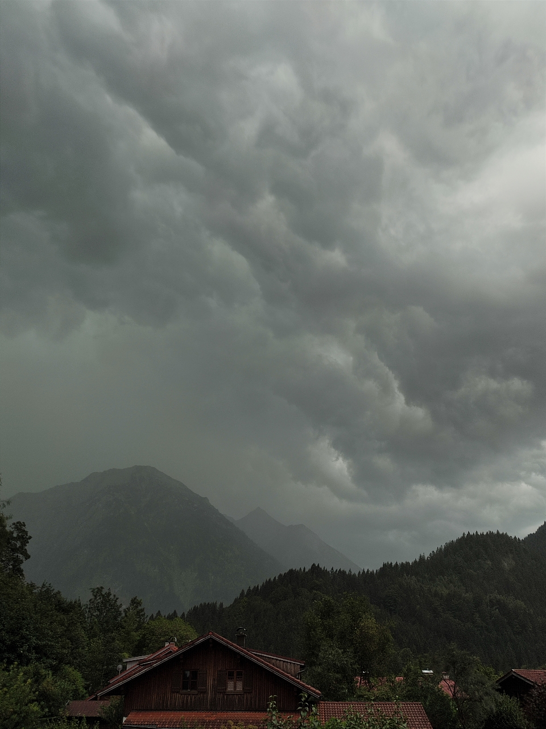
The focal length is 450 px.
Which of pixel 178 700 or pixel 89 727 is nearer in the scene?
pixel 178 700

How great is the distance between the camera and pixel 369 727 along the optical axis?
47.0 ft

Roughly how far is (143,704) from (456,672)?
31.0m

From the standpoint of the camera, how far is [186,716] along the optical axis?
38062 mm

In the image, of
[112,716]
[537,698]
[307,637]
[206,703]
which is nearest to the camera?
[537,698]

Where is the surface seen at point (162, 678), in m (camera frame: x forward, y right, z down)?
(40.53, -9.87, 28.12)

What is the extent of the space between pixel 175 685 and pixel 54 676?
2755cm

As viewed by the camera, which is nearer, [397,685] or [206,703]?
[206,703]

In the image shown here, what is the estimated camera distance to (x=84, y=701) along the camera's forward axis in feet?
219

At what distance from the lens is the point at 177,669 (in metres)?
40.6

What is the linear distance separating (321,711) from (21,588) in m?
64.0

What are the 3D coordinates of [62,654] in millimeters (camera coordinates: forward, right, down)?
(62094, -28940, 39797)

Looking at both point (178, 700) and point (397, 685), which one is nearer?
point (178, 700)

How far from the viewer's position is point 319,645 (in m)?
73.9

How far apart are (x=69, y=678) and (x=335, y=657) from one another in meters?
43.2

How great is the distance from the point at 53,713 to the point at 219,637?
25571 mm

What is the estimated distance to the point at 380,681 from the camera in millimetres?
65875

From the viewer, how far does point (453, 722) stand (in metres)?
47.7

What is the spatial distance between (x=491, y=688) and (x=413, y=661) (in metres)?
24.3

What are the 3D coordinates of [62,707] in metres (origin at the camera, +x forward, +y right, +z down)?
(51.28, -23.84, 38.80)

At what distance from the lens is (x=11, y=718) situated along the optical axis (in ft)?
106

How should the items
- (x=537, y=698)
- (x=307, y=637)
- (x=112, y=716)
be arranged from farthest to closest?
1. (x=307, y=637)
2. (x=112, y=716)
3. (x=537, y=698)

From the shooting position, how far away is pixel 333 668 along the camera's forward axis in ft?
211
